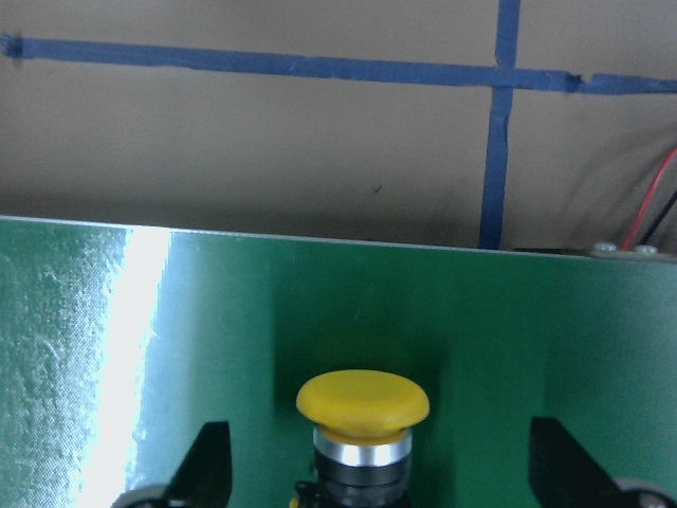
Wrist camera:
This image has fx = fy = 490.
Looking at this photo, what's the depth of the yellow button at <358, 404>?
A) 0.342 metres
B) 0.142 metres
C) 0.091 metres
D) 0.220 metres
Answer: B
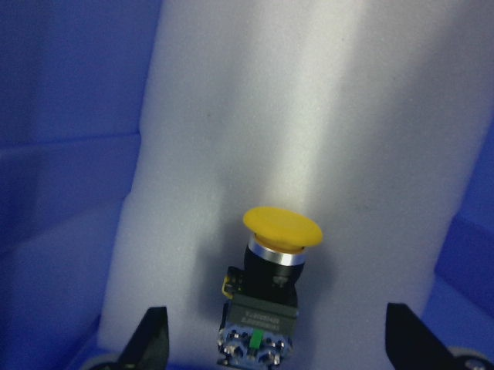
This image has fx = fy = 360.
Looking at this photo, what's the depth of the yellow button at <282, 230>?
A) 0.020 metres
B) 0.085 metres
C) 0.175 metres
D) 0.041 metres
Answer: C
